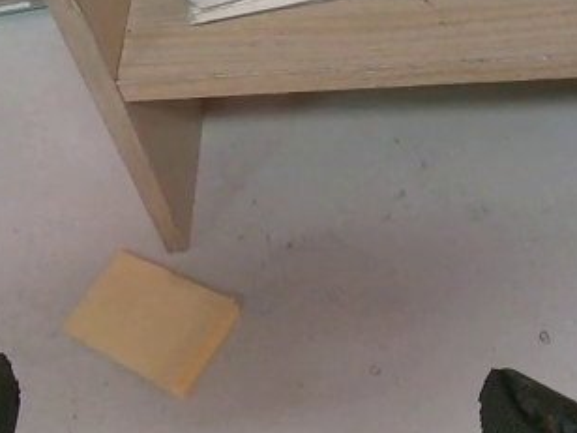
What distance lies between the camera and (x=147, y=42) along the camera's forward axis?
0.28m

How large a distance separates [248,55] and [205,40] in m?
0.02

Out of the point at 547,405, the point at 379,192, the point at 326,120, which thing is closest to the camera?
the point at 547,405

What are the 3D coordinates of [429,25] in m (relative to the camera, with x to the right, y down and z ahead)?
(0.050, -0.067, 0.274)

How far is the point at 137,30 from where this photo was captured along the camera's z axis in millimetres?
288

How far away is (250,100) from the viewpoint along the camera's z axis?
1.403 feet

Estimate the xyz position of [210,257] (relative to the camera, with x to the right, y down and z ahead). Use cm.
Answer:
(-3.9, 2.1, 37.4)

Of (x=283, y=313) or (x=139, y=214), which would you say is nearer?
(x=283, y=313)

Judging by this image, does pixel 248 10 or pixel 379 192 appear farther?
pixel 379 192

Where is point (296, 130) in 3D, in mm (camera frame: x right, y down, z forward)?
(4, -46, 413)

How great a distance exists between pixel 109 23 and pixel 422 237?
7.09 inches

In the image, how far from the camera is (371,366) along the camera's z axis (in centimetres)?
33.4

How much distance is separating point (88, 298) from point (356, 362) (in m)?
0.14

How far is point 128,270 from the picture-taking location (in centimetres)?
37.1

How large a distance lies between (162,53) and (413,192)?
0.518 feet

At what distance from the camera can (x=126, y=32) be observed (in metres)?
0.29

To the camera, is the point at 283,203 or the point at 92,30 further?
the point at 283,203

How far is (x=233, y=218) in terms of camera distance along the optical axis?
0.39 metres

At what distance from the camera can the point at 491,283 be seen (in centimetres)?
35.1

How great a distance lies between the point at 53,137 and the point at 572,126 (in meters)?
0.28

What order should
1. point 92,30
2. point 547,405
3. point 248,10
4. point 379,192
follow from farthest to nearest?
point 379,192, point 248,10, point 92,30, point 547,405

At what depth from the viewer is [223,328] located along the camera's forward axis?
1.133 ft

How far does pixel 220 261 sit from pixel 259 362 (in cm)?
5.9
